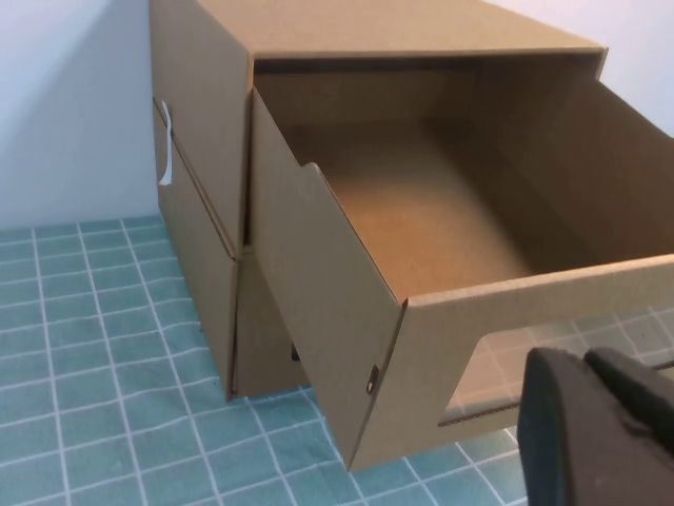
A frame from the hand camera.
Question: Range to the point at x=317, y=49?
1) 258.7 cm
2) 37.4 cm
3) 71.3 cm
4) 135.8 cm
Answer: 2

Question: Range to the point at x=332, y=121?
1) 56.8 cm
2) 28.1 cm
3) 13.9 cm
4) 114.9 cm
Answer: 1

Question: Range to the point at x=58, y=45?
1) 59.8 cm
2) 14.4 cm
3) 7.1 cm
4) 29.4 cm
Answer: 1

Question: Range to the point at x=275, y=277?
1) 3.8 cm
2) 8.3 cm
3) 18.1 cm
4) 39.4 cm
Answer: 4

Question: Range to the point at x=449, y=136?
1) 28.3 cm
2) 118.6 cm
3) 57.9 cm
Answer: 3

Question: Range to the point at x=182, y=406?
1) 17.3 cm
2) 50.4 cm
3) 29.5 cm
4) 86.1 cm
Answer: 2

